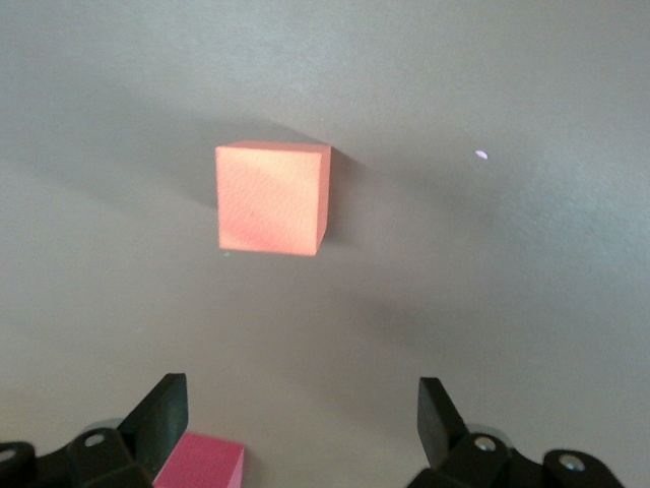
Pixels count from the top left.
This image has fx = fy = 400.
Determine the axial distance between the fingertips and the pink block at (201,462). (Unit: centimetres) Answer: 17 centimetres.
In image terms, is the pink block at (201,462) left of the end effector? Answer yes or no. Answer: Yes.
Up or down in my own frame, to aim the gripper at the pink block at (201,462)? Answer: Down.
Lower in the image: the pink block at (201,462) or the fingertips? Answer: The pink block at (201,462).
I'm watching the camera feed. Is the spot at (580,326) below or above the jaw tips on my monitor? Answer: Above.
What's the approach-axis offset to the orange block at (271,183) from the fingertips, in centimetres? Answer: 7 centimetres.
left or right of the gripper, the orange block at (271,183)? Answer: Left.
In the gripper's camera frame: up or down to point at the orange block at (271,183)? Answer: Up.
